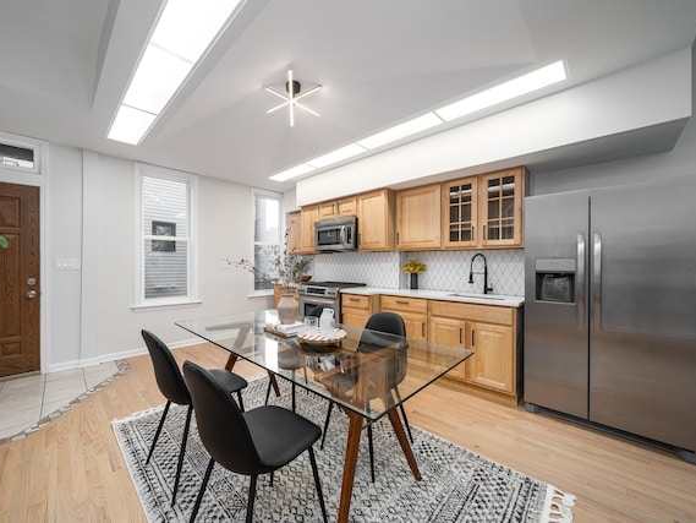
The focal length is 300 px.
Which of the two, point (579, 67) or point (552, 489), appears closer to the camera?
point (552, 489)

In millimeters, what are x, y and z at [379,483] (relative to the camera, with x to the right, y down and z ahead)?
(174, 1264, 1734)

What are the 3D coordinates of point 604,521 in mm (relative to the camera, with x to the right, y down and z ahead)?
(1263, 1284, 1564)

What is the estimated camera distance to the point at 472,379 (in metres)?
2.95

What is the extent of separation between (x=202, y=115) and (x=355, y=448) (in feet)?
9.59

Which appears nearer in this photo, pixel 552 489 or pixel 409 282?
pixel 552 489

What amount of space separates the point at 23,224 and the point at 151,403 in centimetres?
249

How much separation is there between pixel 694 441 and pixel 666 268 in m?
1.11

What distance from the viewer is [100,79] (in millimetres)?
2168

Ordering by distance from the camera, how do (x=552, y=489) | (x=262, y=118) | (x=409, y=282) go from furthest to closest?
(x=409, y=282), (x=262, y=118), (x=552, y=489)

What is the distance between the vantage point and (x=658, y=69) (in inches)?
83.9

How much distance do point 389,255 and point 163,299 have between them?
3.31 m

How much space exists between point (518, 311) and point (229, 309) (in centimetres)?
410

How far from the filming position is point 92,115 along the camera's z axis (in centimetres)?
268

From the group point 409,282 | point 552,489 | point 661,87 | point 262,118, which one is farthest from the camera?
point 409,282

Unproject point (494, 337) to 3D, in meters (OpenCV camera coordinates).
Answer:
(1.33, 0.70, 2.84)

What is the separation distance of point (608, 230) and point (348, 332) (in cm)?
207

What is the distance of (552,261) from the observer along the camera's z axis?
256 centimetres

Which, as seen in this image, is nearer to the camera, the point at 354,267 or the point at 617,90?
the point at 617,90

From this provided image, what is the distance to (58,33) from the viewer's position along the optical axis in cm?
223

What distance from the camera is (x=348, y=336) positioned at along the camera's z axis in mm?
2227

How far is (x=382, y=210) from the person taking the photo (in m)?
3.88

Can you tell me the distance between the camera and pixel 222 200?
15.7 feet
